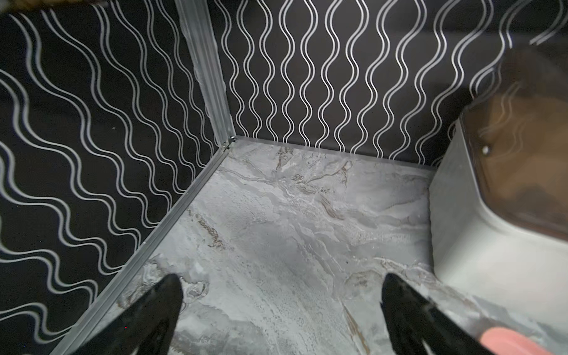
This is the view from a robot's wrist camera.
camera-to-spot at (376, 230) distance ... 318 mm.
camera depth of the spot at (507, 185) ... 185 mm.
the spot at (137, 145) or the spot at (496, 181) nearer camera ... The spot at (496, 181).
the spot at (512, 46) z-depth ... 287 mm.
depth separation the spot at (103, 122) to the spot at (166, 127) ... 89 mm.
Euclidean distance the spot at (376, 230) to the spot at (166, 127) ... 369 mm.
